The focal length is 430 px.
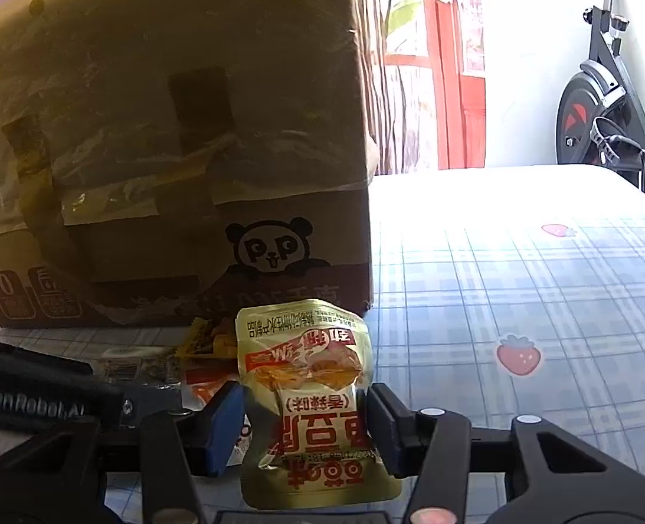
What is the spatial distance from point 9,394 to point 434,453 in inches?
4.52

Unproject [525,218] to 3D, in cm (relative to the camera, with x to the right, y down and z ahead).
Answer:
(17.1, -3.8, 34.2)

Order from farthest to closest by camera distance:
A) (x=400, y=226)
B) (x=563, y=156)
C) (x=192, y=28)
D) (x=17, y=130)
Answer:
(x=563, y=156) > (x=400, y=226) > (x=17, y=130) > (x=192, y=28)

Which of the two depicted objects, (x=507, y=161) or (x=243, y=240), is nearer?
(x=243, y=240)

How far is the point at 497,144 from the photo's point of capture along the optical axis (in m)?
1.52

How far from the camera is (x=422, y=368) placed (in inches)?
8.28

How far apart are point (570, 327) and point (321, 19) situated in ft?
0.67

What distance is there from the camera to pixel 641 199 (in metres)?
0.36

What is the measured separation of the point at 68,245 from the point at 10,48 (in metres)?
0.12

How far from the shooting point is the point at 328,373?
140 mm

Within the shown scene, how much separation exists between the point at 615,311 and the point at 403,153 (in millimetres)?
487

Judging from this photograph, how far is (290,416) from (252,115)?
0.445ft

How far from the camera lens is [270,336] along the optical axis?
0.15 meters

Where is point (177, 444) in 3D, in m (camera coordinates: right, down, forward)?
(-0.027, 0.035, 0.076)

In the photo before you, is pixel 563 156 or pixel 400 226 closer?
pixel 400 226

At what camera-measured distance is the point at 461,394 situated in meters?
0.19

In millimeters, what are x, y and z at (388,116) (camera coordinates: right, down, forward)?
(100, -220, 637)

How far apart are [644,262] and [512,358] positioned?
6.24 inches

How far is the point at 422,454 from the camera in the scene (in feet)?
0.30

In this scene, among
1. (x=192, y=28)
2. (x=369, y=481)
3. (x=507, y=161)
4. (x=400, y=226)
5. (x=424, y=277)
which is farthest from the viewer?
(x=507, y=161)

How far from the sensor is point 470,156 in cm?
69.7

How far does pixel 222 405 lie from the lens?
10.6 centimetres

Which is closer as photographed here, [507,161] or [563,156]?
[563,156]
